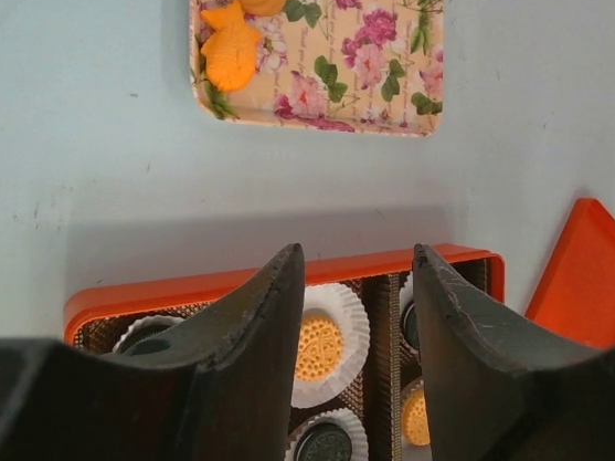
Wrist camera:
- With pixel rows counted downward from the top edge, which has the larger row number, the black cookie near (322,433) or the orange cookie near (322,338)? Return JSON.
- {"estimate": "the black cookie"}
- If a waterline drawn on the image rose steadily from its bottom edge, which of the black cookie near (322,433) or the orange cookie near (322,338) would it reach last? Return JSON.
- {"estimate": "the orange cookie"}
